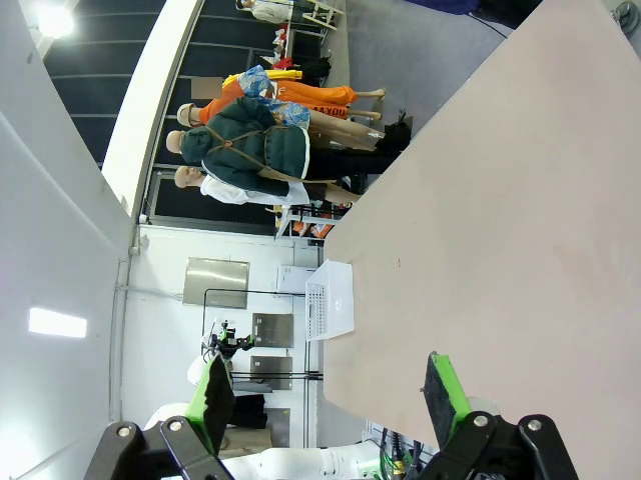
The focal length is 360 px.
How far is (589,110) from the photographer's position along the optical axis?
11.92 inches

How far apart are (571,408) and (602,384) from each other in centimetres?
5.1

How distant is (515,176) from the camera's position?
1.414ft

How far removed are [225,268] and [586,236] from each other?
4.253 m

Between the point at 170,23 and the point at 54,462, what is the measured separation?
5.648 meters

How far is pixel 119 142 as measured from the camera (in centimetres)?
379.7

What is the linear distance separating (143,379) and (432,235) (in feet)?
13.471

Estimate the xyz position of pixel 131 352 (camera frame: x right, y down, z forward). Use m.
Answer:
(-2.248, 1.163, 3.755)

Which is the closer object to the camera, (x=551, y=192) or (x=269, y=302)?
(x=551, y=192)

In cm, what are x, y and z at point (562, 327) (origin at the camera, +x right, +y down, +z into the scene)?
(26.8, 8.2, 33.8)

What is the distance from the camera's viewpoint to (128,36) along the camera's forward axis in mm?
4023

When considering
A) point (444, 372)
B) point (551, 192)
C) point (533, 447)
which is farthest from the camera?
point (551, 192)

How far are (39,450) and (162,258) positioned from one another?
9.059 feet

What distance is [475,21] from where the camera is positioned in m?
1.667

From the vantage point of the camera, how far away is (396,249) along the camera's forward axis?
0.771 meters

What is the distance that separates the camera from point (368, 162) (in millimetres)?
2248

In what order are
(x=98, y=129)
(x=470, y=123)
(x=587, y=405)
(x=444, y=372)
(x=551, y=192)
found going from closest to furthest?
(x=444, y=372) → (x=587, y=405) → (x=551, y=192) → (x=470, y=123) → (x=98, y=129)

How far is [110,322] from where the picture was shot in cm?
352.4

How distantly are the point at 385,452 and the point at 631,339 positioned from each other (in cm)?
87.3

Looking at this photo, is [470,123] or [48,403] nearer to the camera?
[470,123]

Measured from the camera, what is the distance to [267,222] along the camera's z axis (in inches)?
180.42

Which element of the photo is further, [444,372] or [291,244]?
[291,244]

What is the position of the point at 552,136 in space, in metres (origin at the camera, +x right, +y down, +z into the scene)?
(0.279, -0.143, 0.363)
